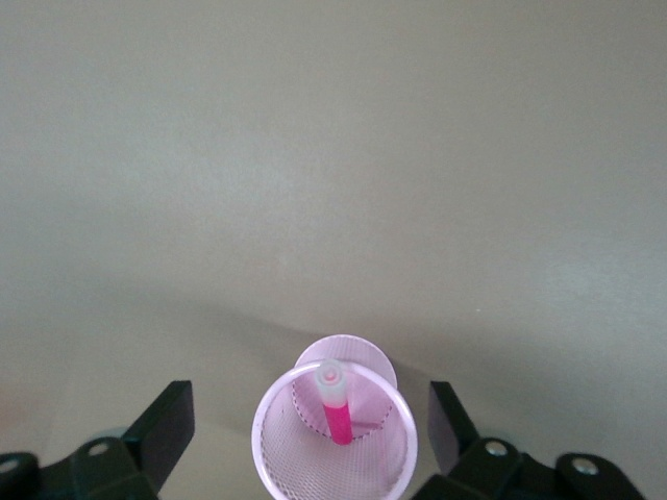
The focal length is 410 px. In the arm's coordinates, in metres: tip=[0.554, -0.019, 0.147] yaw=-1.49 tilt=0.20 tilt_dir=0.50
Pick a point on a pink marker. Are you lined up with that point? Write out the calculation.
Pink marker: at (336, 410)
Where the gripper would land: (320, 388)
Gap right in the image ≈ 0.006 m
Gap up in the image ≈ -0.018 m
Image right, in the arm's axes = (cos(yaw), sin(yaw)) = (cos(-1.49), sin(-1.49)) = (0.081, -0.997)
Image up, in the arm's axes = (-sin(yaw), cos(yaw)) = (0.997, 0.081)
Move = gap right × image right + gap up × image up = 0.006 × (0.081, -0.997) + (-0.018) × (0.997, 0.081) = (-0.017, -0.007) m
New position = tip + move = (0.554, -0.019) + (-0.017, -0.007) = (0.537, -0.026) m
Distance to move = √((-0.017)² + (-0.007)²) = 0.018 m
Lined up (within 0.02 m)? 0.018 < 0.02, so yes
